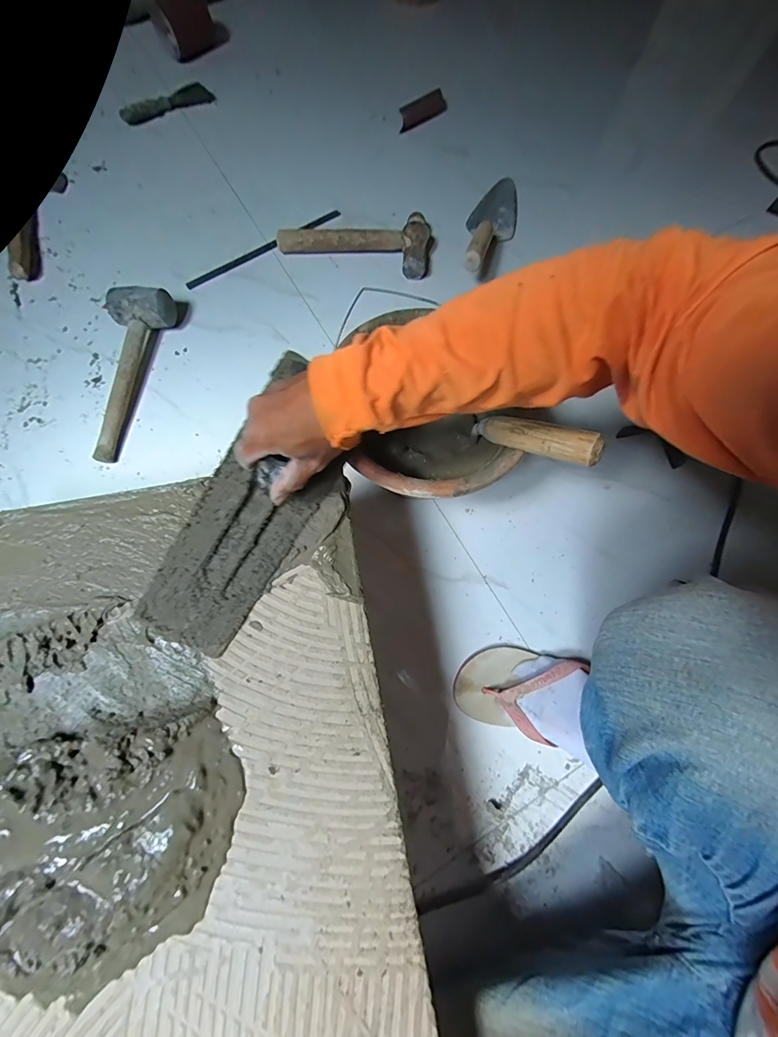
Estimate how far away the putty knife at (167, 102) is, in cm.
87.6
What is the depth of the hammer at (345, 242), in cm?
75.4
